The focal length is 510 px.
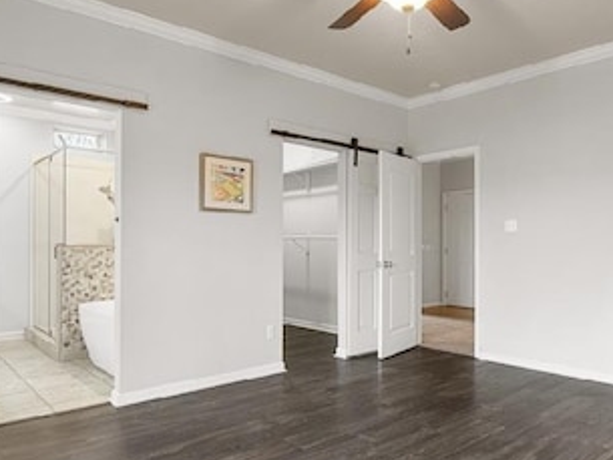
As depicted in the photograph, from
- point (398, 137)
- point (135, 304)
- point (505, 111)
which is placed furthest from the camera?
point (398, 137)

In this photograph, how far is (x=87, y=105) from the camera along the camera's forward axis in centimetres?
353

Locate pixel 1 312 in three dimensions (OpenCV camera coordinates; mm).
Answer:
(-3178, 877, 5909)

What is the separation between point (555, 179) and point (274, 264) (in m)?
2.52

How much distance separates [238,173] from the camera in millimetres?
4138

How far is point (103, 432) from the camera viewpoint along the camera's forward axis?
316 cm

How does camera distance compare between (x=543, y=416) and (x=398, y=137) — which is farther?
(x=398, y=137)

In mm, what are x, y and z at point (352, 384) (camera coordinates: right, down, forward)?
(389, 1214, 3956)

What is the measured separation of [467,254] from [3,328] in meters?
6.33

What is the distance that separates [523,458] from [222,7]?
327cm

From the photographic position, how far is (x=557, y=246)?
4068mm

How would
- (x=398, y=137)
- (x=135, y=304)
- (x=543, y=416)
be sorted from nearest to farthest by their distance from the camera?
(x=543, y=416), (x=135, y=304), (x=398, y=137)

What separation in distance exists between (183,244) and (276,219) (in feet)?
2.68

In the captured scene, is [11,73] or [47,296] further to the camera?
[47,296]

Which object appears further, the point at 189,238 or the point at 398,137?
the point at 398,137

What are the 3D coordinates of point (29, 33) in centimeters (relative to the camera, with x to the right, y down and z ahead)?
(-164, -120, 334)

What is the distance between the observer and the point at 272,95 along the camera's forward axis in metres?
4.37

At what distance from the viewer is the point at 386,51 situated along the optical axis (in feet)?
13.3

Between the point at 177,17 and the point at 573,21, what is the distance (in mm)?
2756

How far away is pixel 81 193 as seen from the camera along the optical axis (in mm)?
5243

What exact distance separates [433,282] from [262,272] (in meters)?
4.77

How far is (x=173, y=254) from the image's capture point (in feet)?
12.7

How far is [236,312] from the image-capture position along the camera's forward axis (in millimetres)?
4162
